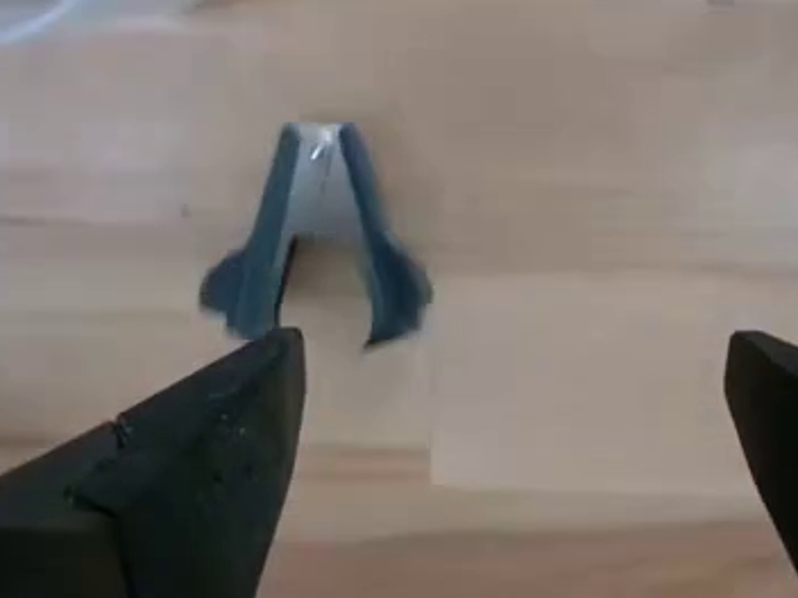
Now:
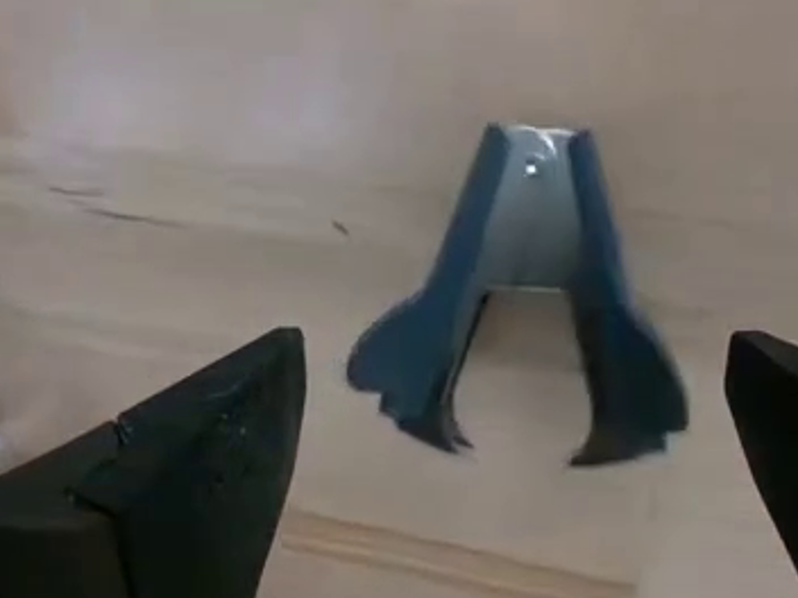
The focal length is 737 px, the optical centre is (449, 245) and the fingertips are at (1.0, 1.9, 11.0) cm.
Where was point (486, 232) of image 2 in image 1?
[289, 199]
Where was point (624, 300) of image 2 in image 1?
[387, 232]
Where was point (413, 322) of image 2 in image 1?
[245, 263]
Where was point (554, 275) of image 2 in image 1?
[338, 222]
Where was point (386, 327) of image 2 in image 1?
[225, 268]
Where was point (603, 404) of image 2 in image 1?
[378, 304]
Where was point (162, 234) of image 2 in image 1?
[36, 232]
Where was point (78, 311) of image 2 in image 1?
out of view
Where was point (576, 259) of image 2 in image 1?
[352, 210]
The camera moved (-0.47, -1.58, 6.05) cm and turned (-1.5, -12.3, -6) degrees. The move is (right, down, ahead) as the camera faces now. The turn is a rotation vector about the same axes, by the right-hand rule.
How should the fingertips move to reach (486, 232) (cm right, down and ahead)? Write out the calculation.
In image 1: (289, 199)
Lens distortion: small
With the camera's turn undone = (289, 199) rotated by (1.5, 12.3, 6) degrees = (456, 173)
Parallax in y = 173 − 232 = -59 px
Pixels from centre = 173 − 245 = -72 px
Depth = (focal length × move down − pixels from centre × move ahead) / parallax = (737 × (-1.58) − (-72) × 6.05) / (-59) = (-1164.46 − (-435.6)) / (-59) = -728.86 / (-59) = 12.4 cm
Right of the camera = (x − centre x) × depth / focal length = (486 − 449) × 12.4 / 737 = 0.6 cm
Down from the camera = (y − centre y) × depth / focal length = (232 − 245) × 12.4 / 737 = -0.2 cm
From the fingertips = (right, down, depth) − fingertips = (0.6, -0.2, 12.4) − (1.0, 1.9, 11.0) = (-0.4, -2.1, 1.4) cm
Between the fingers? no
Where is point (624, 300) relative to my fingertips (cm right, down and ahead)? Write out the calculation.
In image 1: (387, 232)
Lens distortion: small
With the camera's turn undone = (387, 232) rotated by (1.5, 12.3, 6) degrees = (548, 214)
Parallax in y = 214 − 300 = -86 px
Pixels from centre = 214 − 245 = -31 px
Depth = (focal length × move down − pixels from centre × move ahead) / parallax = (737 × (-1.58) − (-31) × 6.05) / (-86) = (-1164.46 − (-187.55)) / (-86) = -976.91 / (-86) = 11.4 cm
Right of the camera = (x − centre x) × depth / focal length = (624 − 449) × 11.4 / 737 = 2.7 cm
Down from the camera = (y − centre y) × depth / focal length = (300 − 245) × 11.4 / 737 = 0.9 cm
From the fingertips = (right, down, depth) − fingertips = (2.7, 0.9, 11.4) − (1.0, 1.9, 11.0) = (1.7, -1.0, 0.4) cm
Between the fingers? maybe
